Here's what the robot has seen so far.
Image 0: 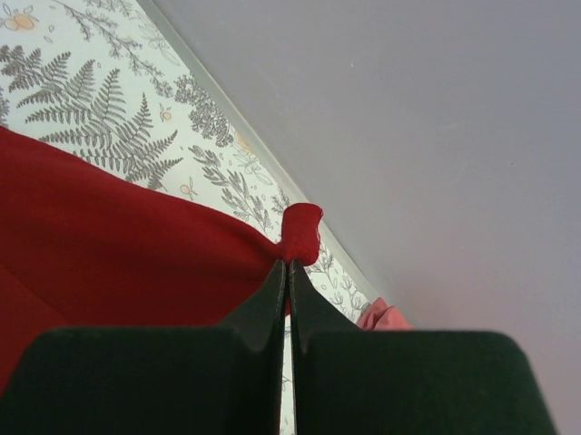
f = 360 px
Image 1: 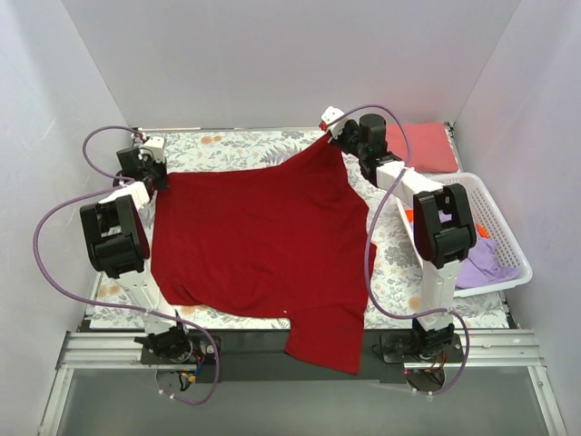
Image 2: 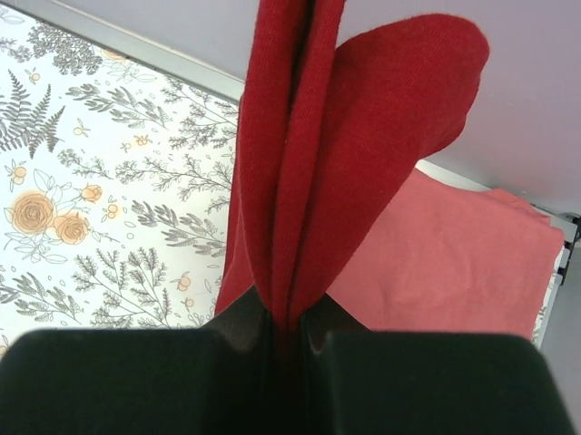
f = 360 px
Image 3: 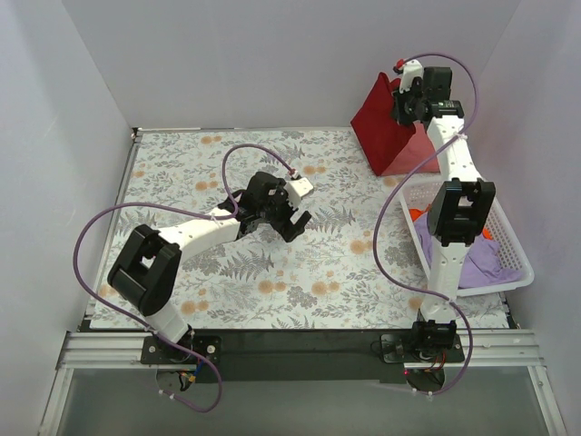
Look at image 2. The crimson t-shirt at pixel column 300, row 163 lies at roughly 3.2 inches from the camera.
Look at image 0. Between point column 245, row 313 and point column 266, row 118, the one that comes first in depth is point column 245, row 313.
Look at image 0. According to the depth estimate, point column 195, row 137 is 13.3 inches from the camera.
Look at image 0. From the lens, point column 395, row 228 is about 14.7 inches away.
